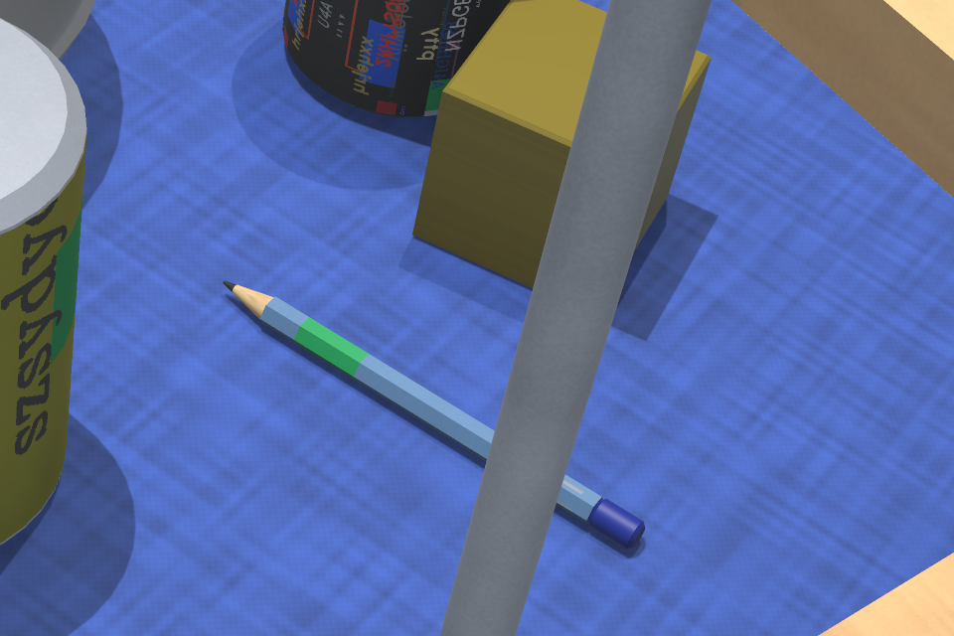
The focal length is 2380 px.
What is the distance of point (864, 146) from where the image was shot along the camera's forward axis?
26.81 inches

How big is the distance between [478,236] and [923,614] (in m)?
0.152

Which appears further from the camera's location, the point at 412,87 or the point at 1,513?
the point at 412,87

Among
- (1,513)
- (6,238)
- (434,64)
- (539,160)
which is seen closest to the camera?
(6,238)

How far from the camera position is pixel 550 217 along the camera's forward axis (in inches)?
23.63

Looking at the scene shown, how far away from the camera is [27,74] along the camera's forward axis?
48.3 cm

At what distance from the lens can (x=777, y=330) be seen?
0.625 metres

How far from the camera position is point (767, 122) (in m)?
0.681

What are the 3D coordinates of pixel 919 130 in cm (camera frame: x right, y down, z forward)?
(5.2, -2.2, 28.1)

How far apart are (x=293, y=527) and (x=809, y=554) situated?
0.410 feet

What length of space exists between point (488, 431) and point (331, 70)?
0.124m

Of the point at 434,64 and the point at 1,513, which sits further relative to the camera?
the point at 434,64

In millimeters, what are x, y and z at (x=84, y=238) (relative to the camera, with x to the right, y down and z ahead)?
(-100, -20, 606)

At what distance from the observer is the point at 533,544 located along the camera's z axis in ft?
1.267

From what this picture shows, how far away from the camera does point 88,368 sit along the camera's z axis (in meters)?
0.577

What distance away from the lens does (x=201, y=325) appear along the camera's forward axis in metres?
0.593

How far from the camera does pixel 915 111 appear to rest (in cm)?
28.0

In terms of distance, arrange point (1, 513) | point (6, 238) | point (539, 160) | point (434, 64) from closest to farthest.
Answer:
1. point (6, 238)
2. point (1, 513)
3. point (539, 160)
4. point (434, 64)

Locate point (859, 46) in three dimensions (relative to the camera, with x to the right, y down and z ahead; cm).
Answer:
(4.6, -3.2, 28.4)

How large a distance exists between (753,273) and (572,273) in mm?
305

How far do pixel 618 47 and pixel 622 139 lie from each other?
0.015m

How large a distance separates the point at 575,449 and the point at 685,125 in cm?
9.6
